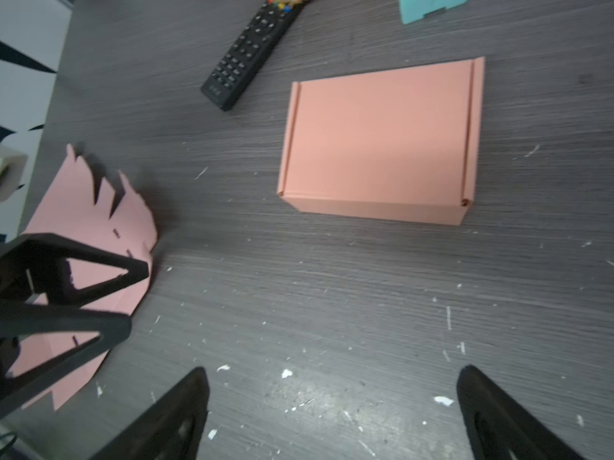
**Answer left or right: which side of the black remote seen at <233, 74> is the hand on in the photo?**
right

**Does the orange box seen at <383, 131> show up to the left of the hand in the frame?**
no

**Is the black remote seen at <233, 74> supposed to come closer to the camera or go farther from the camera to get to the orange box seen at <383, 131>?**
closer

